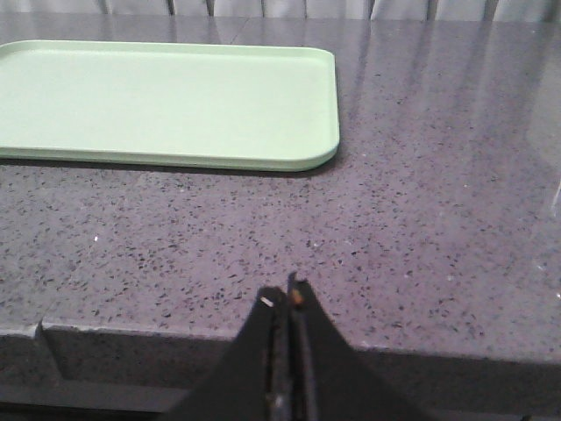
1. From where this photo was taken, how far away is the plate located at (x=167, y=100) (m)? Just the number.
0.384
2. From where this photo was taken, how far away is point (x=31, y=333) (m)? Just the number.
0.178
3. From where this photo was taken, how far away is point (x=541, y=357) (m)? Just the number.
0.168
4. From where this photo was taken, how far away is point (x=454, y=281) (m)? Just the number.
0.202
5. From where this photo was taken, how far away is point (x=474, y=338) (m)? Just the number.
0.176
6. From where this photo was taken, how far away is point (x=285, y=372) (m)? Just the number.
0.096
